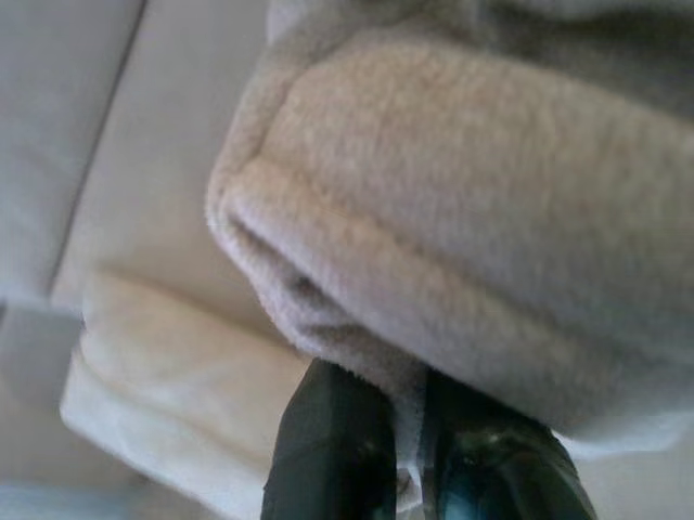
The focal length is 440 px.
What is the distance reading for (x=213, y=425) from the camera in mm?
600

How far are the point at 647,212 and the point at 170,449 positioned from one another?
0.677 m

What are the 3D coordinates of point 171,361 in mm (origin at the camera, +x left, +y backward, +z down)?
(246, -619, 134)

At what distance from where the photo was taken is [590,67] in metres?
0.065

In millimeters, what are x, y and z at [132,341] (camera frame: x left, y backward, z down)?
(305, -626, 108)

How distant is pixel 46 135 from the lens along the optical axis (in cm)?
61.0

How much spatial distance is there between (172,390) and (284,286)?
61.9cm

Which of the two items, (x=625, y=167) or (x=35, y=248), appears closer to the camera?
(x=625, y=167)

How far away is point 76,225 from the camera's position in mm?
657

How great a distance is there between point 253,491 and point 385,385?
1.975 feet

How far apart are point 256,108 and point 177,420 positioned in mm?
635

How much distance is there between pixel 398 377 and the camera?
0.209 feet

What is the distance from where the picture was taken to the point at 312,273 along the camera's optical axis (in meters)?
0.060

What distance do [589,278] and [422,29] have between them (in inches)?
1.70

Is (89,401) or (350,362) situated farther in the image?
(89,401)

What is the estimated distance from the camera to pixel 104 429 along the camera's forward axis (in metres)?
0.642

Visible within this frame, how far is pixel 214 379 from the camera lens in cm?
61.2

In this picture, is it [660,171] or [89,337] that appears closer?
[660,171]

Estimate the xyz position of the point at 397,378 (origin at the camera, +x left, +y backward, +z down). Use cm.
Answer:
(-0.7, -6.4, 1.6)

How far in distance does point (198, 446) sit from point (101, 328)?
22.3cm

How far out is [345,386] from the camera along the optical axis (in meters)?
0.061
